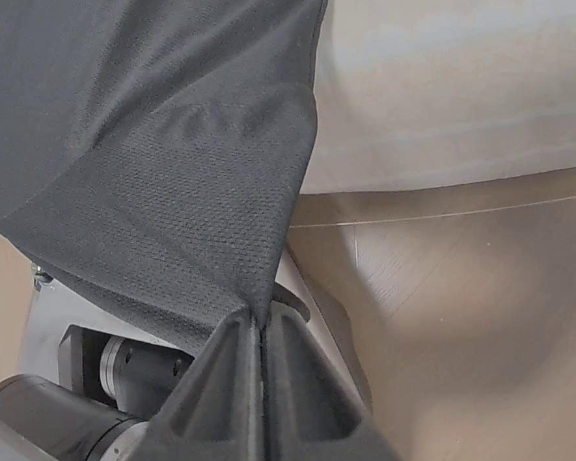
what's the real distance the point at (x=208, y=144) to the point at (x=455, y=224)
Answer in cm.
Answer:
Roughly 48 cm.
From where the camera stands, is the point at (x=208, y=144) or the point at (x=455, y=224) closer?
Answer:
The point at (x=208, y=144).
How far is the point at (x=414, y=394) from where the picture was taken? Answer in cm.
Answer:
Roughly 52 cm.
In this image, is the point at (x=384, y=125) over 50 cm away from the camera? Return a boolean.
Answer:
False
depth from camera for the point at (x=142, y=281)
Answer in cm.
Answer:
Roughly 14 cm.
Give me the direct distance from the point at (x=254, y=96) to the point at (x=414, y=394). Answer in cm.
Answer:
Roughly 55 cm.
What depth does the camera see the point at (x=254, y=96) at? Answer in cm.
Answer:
Roughly 14 cm.
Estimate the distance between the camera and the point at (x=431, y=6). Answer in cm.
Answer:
Roughly 13 cm.
